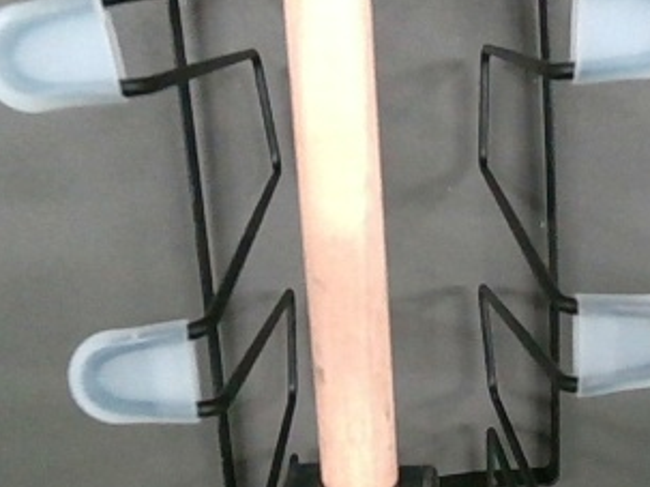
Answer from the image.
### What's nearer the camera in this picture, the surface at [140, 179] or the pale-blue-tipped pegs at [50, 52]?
the pale-blue-tipped pegs at [50, 52]

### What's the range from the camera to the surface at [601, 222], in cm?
Roughly 31.0 cm.

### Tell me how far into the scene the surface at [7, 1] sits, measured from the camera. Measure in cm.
Approximately 31.4 cm.

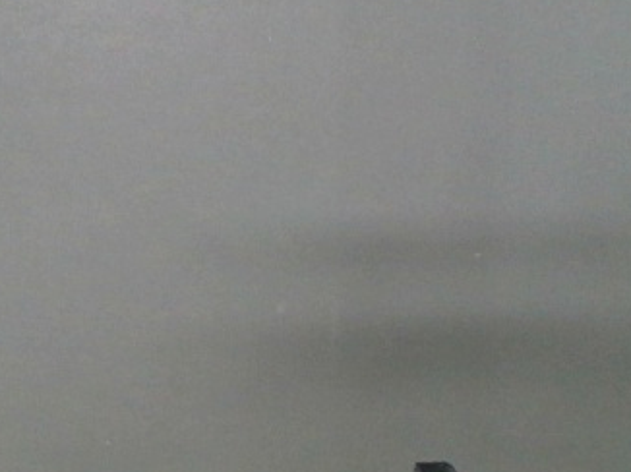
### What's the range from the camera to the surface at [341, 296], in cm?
Roughly 59.1 cm.

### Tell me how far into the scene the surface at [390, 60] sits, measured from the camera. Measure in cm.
Approximately 54.9 cm.

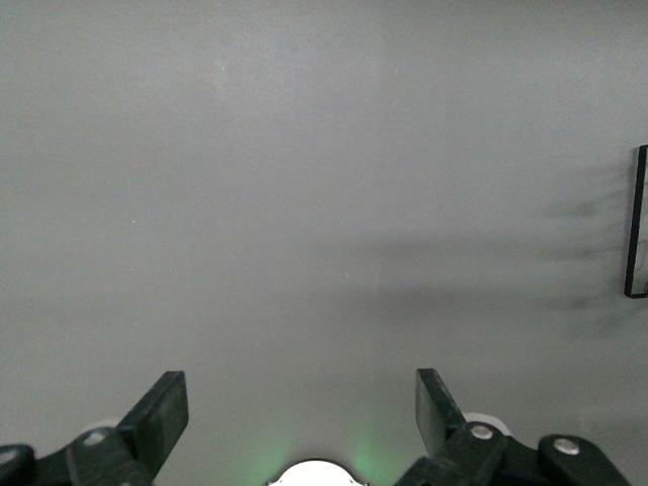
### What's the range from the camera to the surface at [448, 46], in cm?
Roughly 50.4 cm.

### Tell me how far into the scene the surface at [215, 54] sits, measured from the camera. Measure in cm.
Approximately 51.1 cm.

